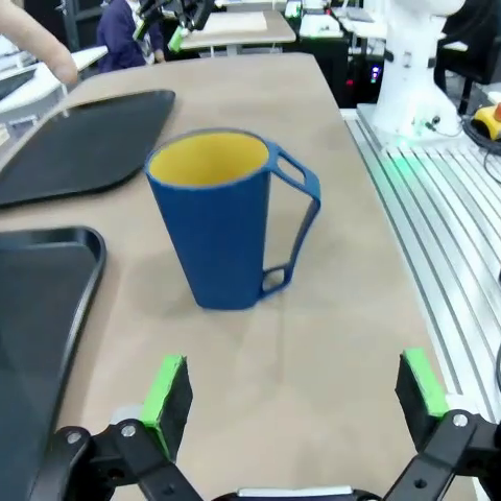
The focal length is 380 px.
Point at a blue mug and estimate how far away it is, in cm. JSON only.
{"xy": [200, 172], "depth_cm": 25.9}
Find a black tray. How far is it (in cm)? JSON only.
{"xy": [38, 277], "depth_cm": 30.3}
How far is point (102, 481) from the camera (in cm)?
8.6
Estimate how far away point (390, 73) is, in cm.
72.8
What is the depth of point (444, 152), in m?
0.771
